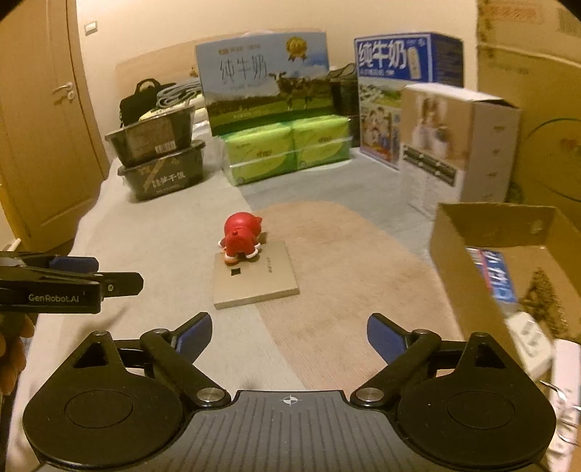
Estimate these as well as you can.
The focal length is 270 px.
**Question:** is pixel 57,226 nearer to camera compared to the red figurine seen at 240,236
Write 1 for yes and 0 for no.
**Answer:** 0

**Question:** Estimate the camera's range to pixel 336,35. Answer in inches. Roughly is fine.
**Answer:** About 52 in.

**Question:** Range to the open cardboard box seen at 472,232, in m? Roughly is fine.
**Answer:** Close to 0.27 m.

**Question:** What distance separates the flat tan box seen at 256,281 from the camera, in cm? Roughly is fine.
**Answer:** I'd say 28 cm.

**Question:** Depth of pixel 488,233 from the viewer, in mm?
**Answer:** Close to 268 mm.

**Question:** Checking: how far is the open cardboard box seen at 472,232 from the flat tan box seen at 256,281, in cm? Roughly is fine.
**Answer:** They're about 26 cm apart.

